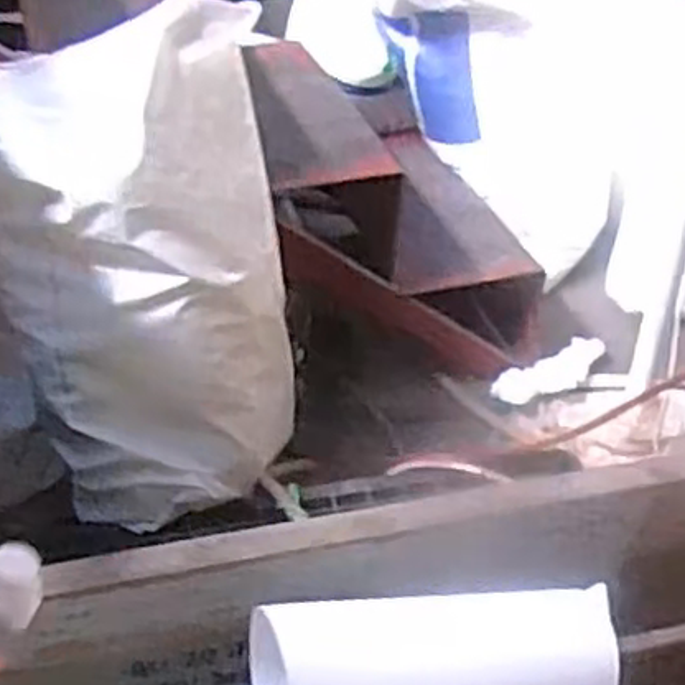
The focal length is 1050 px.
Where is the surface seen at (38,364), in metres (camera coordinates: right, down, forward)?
(-0.358, 0.026, 1.232)

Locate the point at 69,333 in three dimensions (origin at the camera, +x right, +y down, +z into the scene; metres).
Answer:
(-0.315, -0.009, 1.216)

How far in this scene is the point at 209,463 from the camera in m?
1.252

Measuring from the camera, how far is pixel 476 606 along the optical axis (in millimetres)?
709

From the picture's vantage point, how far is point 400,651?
68.0 centimetres

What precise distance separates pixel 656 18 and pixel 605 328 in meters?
0.519

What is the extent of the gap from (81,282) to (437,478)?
53.7 centimetres

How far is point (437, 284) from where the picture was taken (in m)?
1.731

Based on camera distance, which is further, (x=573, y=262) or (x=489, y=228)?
(x=573, y=262)

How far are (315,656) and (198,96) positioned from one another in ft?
2.500

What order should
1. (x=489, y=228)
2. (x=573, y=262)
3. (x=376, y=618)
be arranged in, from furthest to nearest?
(x=573, y=262) > (x=489, y=228) > (x=376, y=618)

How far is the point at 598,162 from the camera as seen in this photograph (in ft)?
6.543

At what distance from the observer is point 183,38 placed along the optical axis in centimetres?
120.8

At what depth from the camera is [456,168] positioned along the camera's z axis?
6.521 feet

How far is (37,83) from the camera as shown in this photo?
47.50 inches

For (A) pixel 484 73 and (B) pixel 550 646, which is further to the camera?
(A) pixel 484 73

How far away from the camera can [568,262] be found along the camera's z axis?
200.3 cm

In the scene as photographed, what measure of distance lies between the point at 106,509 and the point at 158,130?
445mm

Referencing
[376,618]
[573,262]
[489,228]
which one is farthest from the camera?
[573,262]

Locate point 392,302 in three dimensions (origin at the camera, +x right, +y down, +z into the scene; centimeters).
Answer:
(7.9, -6.0, 176.7)

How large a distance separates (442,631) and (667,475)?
266 millimetres

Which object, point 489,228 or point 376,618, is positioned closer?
point 376,618

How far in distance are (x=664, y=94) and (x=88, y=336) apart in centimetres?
120.3
